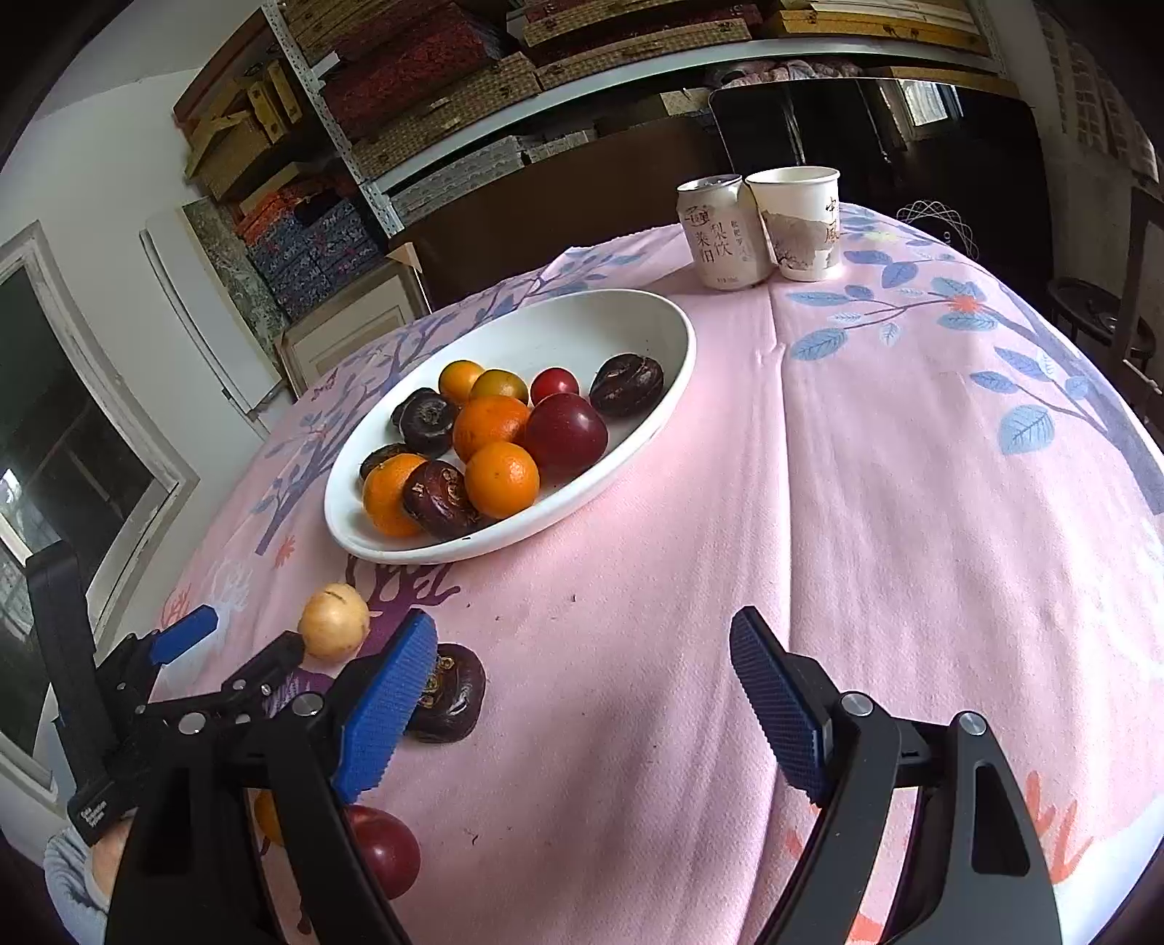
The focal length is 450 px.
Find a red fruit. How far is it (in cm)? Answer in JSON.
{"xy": [567, 435], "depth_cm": 20.1}
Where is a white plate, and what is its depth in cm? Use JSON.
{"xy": [580, 329], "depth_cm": 33.0}
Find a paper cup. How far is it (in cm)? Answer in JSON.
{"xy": [798, 201], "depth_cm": 23.5}
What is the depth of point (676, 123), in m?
0.756
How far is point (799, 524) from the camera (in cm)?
16.1
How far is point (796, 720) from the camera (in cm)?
7.1
